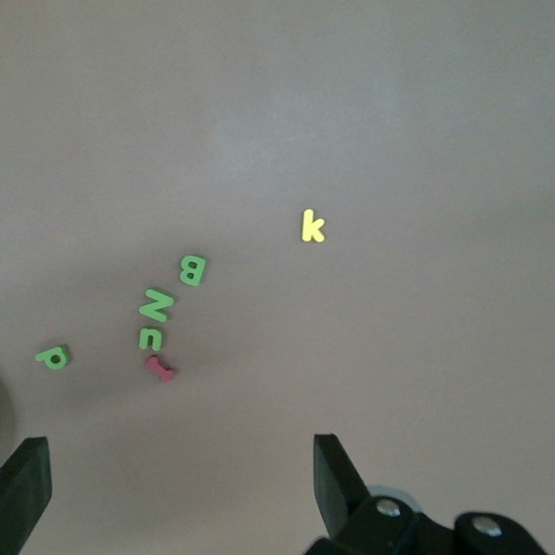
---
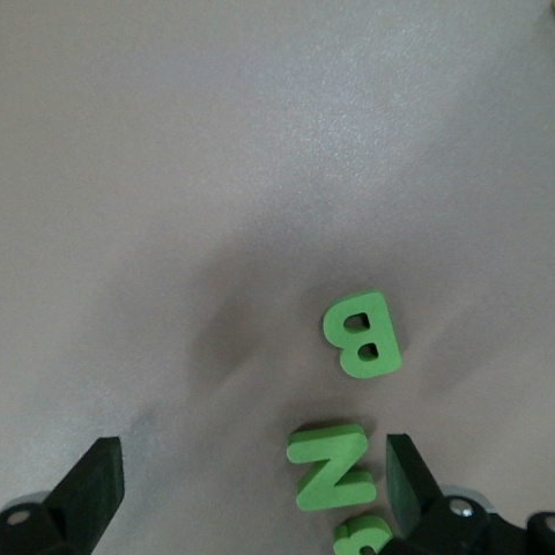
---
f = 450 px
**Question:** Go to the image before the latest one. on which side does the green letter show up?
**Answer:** Left

